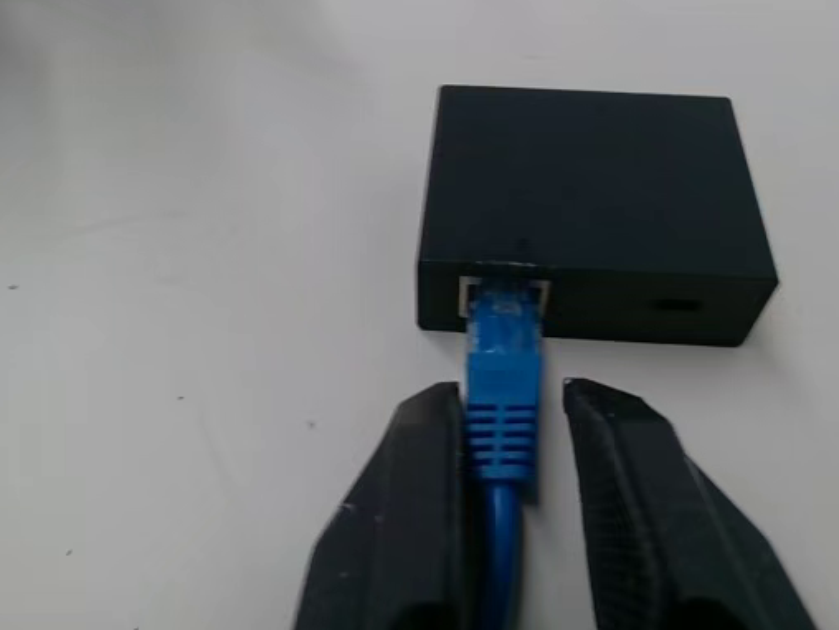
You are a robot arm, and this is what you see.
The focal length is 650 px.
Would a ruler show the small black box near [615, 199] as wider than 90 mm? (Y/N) N
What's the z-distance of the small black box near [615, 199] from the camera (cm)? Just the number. 10.7
